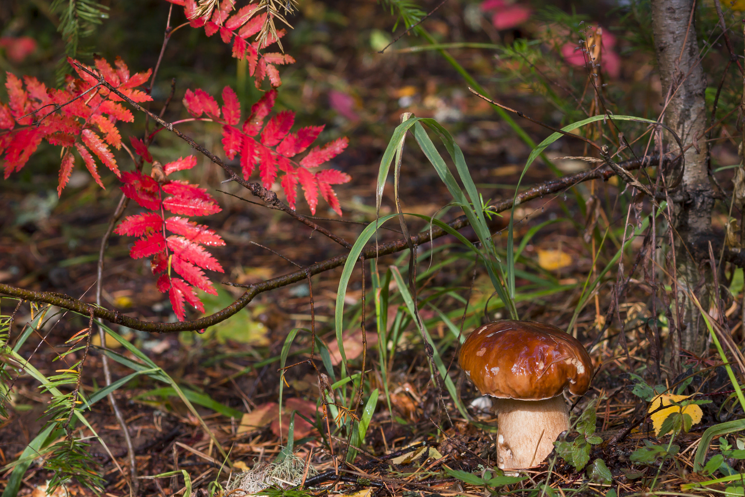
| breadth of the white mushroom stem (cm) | 6 |
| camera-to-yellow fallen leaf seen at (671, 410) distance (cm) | 55 |
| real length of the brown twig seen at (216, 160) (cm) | 27 |
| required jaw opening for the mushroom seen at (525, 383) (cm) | 11 |
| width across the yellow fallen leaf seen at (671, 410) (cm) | 4 |
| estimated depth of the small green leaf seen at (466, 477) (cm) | 54 |
